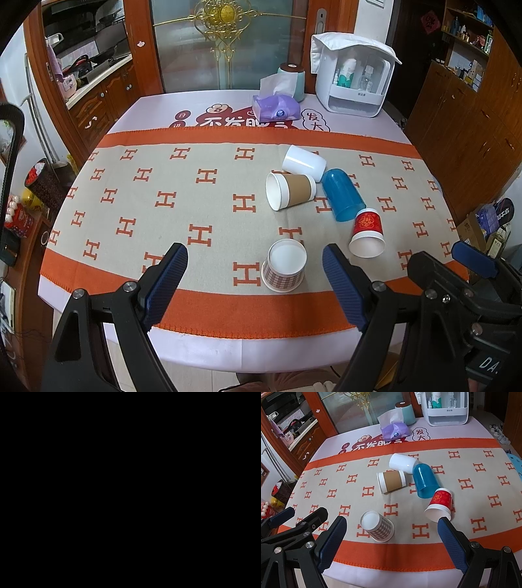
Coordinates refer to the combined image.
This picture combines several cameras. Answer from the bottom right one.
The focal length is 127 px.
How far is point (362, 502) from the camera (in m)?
0.45
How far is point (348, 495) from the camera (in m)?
0.48
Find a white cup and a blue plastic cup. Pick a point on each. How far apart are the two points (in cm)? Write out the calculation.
White cup: at (403, 463), depth ~ 45.4 cm
Blue plastic cup: at (424, 481), depth ~ 37.6 cm
Difference in the image plane ~ 8.8 cm
Depth difference = 45.4 - 37.6 = 7.8 cm
Distance = sqrt(difference in the image plane**2 + depth difference**2) = sqrt(8.8**2 + 7.8**2) = 11.8 cm
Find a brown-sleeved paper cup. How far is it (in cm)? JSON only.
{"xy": [391, 481], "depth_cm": 40.6}
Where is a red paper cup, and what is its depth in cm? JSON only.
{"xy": [439, 505], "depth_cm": 30.8}
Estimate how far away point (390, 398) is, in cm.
78.9
